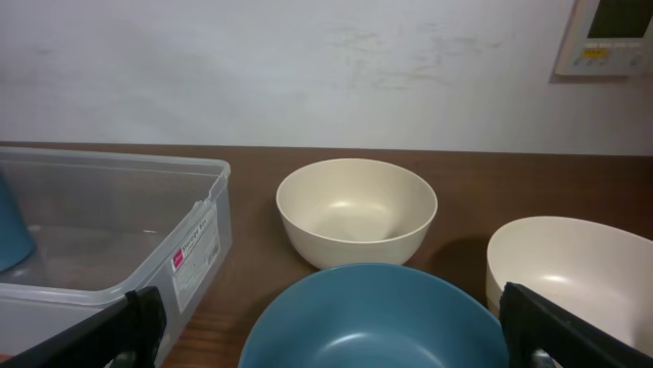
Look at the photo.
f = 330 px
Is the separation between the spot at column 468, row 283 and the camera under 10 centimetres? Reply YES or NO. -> NO
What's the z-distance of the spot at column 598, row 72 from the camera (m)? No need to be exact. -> 0.54 metres
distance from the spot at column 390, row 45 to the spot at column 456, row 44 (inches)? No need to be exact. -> 4 inches
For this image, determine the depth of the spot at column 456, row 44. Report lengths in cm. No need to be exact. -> 54 centimetres
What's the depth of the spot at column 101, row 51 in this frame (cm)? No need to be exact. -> 58 centimetres
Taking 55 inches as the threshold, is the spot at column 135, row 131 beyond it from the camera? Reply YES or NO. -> NO
